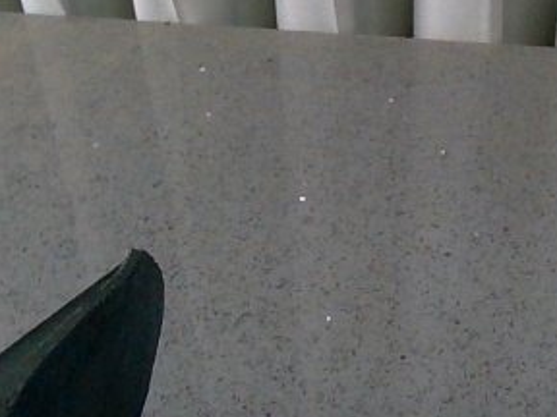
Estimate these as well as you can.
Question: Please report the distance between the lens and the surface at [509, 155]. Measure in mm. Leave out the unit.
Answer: 527

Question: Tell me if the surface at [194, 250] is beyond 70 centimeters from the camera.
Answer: no

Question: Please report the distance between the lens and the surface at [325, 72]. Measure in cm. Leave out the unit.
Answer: 65.4

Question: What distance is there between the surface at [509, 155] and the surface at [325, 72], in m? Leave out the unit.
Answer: 0.193

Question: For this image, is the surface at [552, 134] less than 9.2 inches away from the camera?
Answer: no

